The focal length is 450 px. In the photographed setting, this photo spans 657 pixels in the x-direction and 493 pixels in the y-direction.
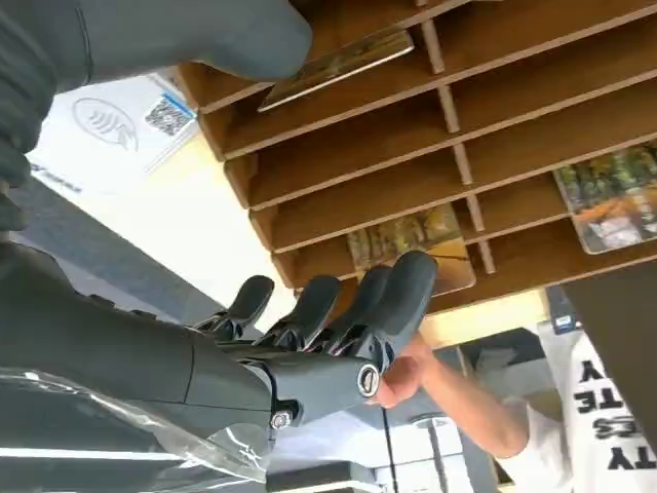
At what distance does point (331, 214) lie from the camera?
8.84 inches

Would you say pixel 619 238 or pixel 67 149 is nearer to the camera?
pixel 619 238

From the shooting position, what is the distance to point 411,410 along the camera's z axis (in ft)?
12.03

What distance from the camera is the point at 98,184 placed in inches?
11.34

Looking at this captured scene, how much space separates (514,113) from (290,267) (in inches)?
5.14

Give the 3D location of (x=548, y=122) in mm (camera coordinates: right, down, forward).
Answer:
(101, -57, 204)

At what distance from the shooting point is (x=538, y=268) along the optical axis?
22.2cm

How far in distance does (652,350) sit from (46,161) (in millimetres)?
388

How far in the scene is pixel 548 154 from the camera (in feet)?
0.64

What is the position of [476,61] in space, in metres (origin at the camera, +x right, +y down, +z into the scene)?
(0.058, -0.073, 0.176)

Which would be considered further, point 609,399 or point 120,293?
point 120,293

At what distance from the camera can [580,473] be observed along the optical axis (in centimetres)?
69.5

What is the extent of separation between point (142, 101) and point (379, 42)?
144mm

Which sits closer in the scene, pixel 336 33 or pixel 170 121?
pixel 336 33

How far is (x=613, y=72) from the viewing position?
0.588 feet

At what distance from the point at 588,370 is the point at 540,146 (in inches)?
26.91

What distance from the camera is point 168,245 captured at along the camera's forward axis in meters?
0.39

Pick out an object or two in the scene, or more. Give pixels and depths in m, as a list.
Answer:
- rack (460, 154): 0.195 m
- card (337, 55): 0.170 m
